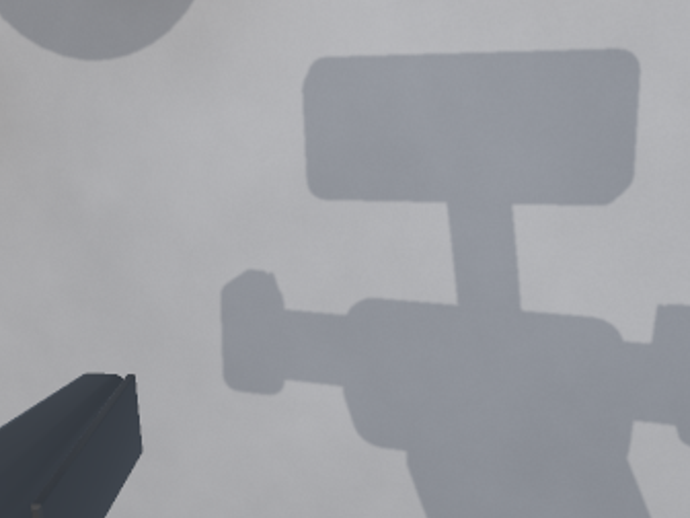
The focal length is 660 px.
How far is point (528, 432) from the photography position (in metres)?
0.17

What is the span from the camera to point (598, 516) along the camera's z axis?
6.77 inches

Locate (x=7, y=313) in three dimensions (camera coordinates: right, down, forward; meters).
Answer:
(-0.104, 0.016, 0.214)

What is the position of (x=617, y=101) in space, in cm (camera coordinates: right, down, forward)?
(6.1, -3.5, 14.1)

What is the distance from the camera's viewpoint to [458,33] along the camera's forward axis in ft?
0.48

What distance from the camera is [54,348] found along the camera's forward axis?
0.695ft

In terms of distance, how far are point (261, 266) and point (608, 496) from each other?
0.11 m

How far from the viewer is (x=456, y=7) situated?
14.6cm

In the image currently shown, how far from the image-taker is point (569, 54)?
0.14 meters

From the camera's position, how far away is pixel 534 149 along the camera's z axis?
149 mm

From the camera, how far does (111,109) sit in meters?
0.18

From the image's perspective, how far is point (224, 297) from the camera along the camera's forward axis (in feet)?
0.61

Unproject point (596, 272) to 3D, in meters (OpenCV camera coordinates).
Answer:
(0.060, 0.003, 0.153)
